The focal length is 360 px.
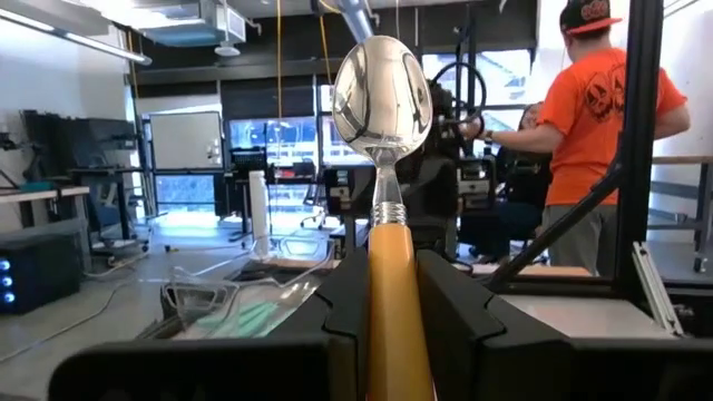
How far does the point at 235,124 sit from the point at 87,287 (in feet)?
7.994

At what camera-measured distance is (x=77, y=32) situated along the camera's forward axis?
3.676 metres

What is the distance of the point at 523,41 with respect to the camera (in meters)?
4.424

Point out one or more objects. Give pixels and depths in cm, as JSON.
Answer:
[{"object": "silver bowl", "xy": [382, 90], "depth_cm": 12.8}, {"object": "orange shirt", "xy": [597, 123], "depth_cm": 126.9}]

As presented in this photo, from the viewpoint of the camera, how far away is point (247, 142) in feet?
14.909

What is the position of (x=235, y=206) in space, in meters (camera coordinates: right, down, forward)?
(-1.452, 0.032, 4.194)

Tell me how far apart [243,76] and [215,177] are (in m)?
1.352

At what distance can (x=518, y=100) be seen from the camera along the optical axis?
4516mm

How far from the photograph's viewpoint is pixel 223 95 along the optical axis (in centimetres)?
461.8

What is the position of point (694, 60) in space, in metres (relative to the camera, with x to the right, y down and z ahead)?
(2.921, -1.252, 3.120)

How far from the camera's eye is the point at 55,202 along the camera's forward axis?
3037 millimetres

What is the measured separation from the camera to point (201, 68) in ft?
15.036

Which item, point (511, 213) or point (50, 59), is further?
point (50, 59)

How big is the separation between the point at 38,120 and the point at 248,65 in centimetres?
223.9

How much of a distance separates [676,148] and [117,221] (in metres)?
5.493

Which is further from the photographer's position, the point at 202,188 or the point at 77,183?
the point at 202,188

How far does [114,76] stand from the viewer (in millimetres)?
4452

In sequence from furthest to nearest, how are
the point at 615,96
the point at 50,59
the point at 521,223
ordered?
the point at 50,59 > the point at 521,223 > the point at 615,96
